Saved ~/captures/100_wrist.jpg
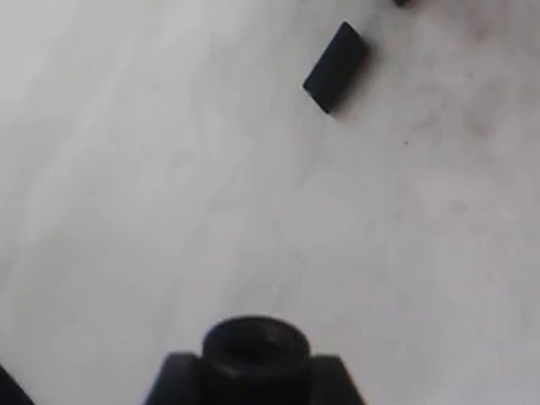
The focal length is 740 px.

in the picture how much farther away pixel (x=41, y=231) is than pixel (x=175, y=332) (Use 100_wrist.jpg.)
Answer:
0.060m
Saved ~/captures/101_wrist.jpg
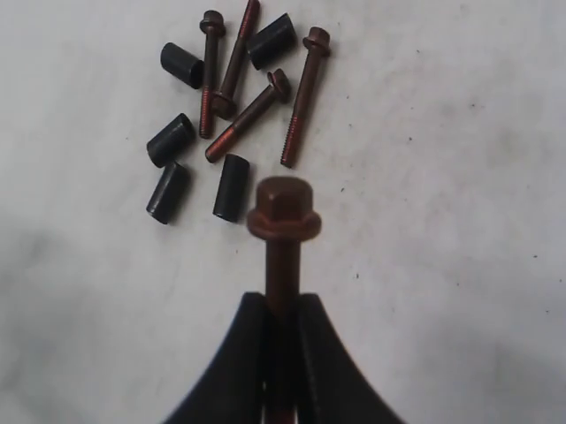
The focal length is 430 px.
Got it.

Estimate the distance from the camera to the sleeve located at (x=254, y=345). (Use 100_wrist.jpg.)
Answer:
0.114m
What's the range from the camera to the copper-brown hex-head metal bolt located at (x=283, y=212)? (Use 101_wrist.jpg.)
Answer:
0.097m
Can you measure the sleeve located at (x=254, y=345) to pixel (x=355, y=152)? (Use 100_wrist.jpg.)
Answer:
0.230m
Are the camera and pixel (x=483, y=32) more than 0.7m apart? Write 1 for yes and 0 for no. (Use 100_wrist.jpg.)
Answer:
0
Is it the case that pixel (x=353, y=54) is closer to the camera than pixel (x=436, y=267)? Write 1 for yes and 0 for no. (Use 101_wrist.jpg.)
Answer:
0
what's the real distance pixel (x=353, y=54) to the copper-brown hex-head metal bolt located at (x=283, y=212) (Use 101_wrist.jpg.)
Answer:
0.205m
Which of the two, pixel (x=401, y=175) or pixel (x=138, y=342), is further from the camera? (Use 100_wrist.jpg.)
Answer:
pixel (x=138, y=342)
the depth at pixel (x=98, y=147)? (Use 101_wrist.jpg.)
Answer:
0.342m
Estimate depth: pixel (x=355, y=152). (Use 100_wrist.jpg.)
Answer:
0.336m
